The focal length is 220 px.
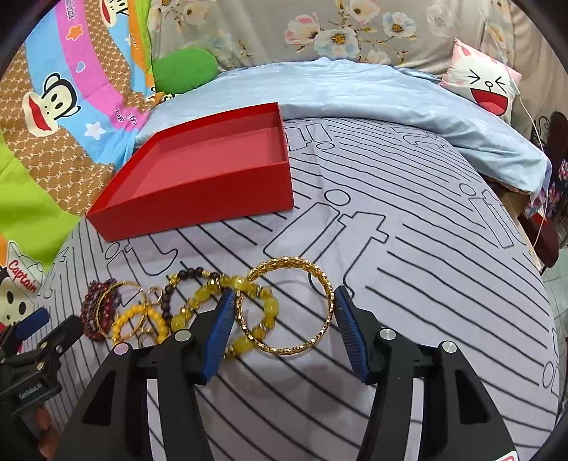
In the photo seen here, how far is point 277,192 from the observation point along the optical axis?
180 millimetres

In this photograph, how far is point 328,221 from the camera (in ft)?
0.62

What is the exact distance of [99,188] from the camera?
0.33 m

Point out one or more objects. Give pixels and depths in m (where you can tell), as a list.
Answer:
- empty red box (198, 170): 0.284 m
- gold bangle (286, 304)

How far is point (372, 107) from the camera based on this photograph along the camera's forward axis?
0.33 m

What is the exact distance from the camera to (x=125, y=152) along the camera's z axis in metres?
0.39

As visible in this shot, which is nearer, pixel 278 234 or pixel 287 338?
pixel 287 338

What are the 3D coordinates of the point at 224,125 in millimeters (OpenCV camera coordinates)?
(-107, -200, 339)

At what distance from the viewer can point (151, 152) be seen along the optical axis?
0.32 m

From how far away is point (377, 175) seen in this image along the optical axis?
0.23 m

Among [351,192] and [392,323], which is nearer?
[392,323]

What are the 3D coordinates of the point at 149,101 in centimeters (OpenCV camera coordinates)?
(-46.7, -47.2, 53.9)

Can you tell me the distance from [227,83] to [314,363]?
885 mm

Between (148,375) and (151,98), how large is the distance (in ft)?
2.82

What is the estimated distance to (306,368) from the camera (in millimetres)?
115

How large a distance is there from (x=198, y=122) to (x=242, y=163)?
0.15 m

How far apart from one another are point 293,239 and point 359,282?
0.07 m

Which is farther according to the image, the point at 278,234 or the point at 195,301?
the point at 278,234
